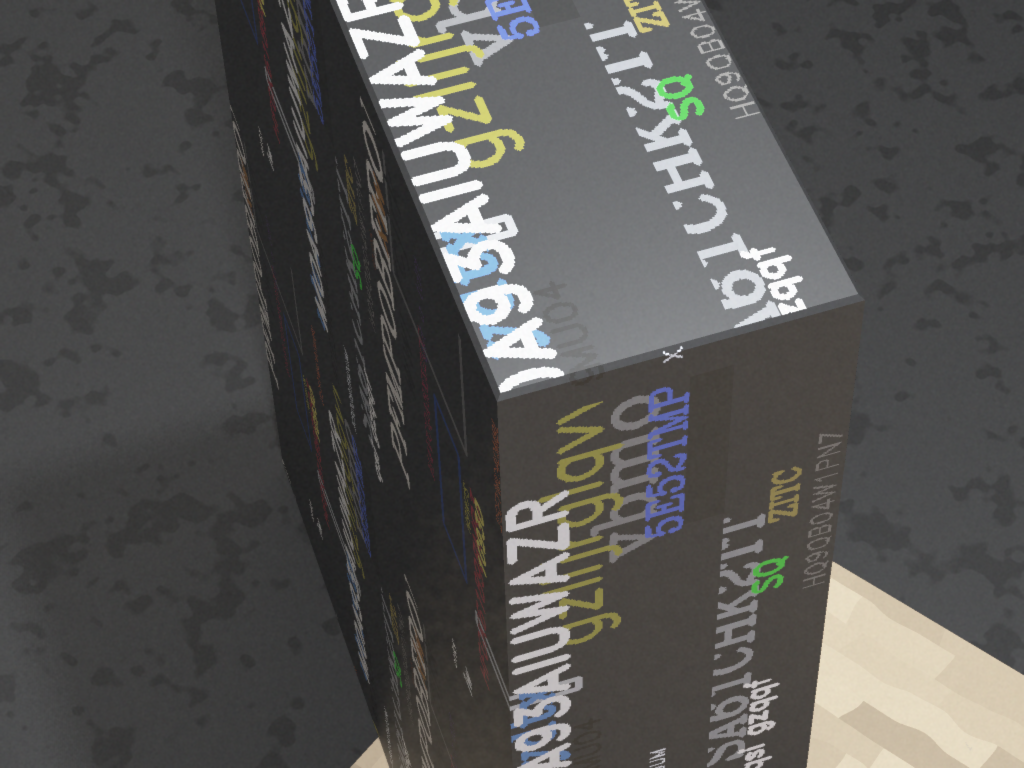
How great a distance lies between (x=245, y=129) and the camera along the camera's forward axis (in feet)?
1.944

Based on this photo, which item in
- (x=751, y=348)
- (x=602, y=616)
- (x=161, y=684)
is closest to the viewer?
(x=751, y=348)

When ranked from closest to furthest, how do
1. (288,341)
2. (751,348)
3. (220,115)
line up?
(751,348), (288,341), (220,115)

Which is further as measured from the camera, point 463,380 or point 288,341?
point 288,341

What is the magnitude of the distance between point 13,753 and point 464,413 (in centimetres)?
29.0

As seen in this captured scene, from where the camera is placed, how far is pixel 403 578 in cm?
53.5

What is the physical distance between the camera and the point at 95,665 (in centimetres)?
68.0

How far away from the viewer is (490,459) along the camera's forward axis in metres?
0.399

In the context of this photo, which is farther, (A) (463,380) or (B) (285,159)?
(B) (285,159)

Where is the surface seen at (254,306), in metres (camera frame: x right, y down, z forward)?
(-0.070, -0.021, 0.749)

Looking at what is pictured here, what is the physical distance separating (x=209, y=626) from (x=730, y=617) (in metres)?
0.265

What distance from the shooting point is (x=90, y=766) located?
66.2cm

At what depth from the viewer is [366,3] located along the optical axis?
429mm

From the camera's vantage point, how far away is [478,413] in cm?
39.9

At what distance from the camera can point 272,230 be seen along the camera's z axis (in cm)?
59.4

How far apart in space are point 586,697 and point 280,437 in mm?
264

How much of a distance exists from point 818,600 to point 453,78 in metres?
0.106

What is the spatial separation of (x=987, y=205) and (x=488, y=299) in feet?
1.312

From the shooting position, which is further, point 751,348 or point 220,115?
point 220,115

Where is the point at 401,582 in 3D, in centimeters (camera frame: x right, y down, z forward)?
(-2.2, 3.9, 54.0)

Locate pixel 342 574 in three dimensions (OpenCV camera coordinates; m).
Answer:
(-0.040, 0.045, 0.644)

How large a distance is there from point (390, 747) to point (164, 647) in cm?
7.2

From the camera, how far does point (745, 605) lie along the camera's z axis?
44.5cm
